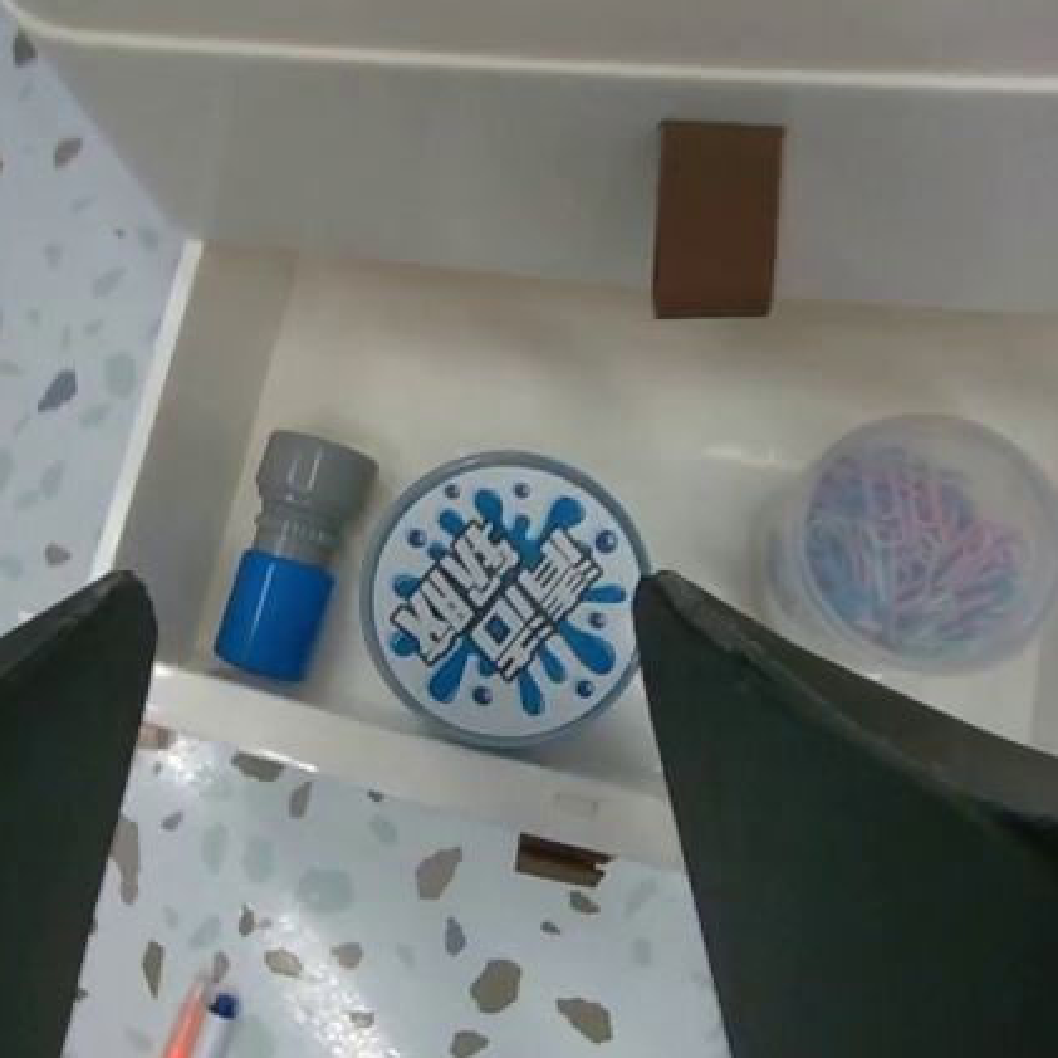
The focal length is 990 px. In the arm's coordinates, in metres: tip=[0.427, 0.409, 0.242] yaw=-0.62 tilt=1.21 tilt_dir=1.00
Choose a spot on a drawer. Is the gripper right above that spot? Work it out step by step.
Drawer: pixel (420, 365)
Going straight down, the gripper lands at: (438, 659)
Error right in the picture ≈ -0.010 m
Error up in the picture ≈ 0.098 m
Picture right, in the arm's axes = (cos(yaw), sin(yaw)) = (cos(-0.62), sin(-0.62)) = (0.814, -0.581)
Picture up, in the arm's axes = (-sin(yaw), cos(yaw)) = (0.581, 0.814)
Move = error right · picture right + error up · picture up = -0.010 · (0.814, -0.581) + 0.098 · (0.581, 0.814) = (0.049, 0.086) m
Target = tip + move = (0.427, 0.409) + (0.049, 0.086) = (0.476, 0.495) m
Distance to move = √(0.049² + 0.086²) = 0.099 m
Lined up (within 0.02 m)? 0.099 ≥ 0.02, so no
